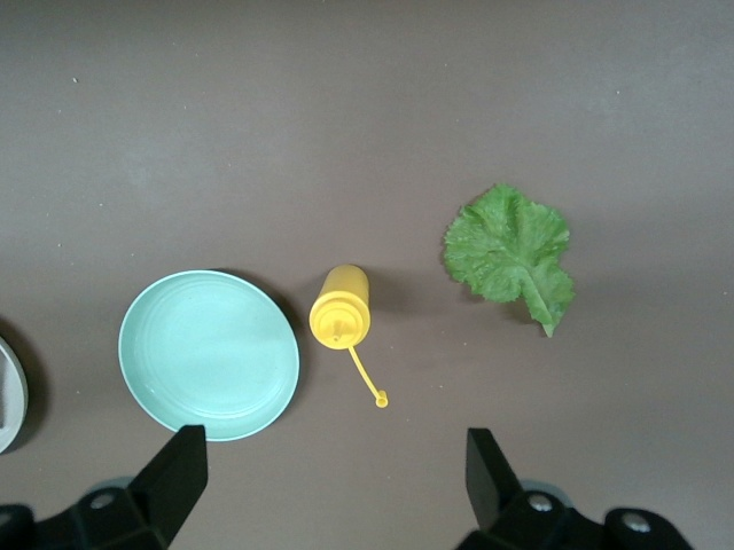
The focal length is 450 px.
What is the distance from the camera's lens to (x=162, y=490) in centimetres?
11.8

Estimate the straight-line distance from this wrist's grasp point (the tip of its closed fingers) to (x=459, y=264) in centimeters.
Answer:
33.1

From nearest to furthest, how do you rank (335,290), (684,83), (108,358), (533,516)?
(533,516)
(335,290)
(684,83)
(108,358)

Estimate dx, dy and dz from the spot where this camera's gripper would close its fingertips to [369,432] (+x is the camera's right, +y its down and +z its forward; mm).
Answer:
(11, 123, 356)

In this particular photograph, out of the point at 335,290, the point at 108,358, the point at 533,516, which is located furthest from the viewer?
the point at 108,358

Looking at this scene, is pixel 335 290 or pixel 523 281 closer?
pixel 335 290

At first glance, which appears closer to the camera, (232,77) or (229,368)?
(232,77)

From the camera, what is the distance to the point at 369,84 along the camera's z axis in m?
0.439

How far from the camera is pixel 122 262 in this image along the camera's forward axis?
0.486 metres

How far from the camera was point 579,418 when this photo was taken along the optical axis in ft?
1.664

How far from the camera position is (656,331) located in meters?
0.482

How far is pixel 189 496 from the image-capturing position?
0.446 ft

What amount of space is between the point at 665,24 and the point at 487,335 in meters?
0.347

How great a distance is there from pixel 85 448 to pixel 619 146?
0.696 meters

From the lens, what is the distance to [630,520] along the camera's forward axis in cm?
9.5

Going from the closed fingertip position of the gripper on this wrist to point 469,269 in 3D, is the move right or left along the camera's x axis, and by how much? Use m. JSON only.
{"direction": "right", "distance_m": 0.116}

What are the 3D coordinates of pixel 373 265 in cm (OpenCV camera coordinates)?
(0.4, -1.2, 47.8)

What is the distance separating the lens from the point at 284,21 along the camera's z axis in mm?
429

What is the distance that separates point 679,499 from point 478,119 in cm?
50.3

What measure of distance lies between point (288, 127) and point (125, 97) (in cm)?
17.0

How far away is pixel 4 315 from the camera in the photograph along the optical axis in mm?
504

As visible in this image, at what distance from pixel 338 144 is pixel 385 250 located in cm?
11.9

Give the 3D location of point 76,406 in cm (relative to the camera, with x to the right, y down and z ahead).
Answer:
(-35.1, 15.5, 52.6)

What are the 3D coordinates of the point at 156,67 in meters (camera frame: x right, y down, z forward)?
(-0.214, -0.211, 0.442)

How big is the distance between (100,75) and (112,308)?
24.7 cm

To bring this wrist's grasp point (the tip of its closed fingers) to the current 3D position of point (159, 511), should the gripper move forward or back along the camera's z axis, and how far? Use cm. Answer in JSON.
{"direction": "back", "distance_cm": 4.7}
